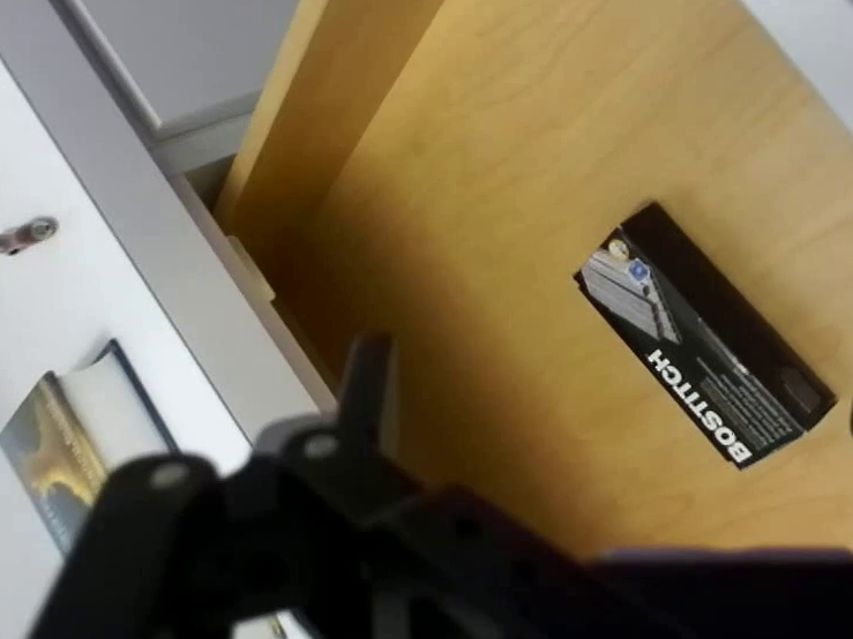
Operator: Compute the depth of the dark box in camera coordinates.
Robot: 14 inches
Operator: Does a 4 inches opening suffice to grasp the dark box across its width? Write 1 for yes and 0 for no.
Robot: 1
Operator: How big is the dark box along its longest side?
Robot: 4 inches
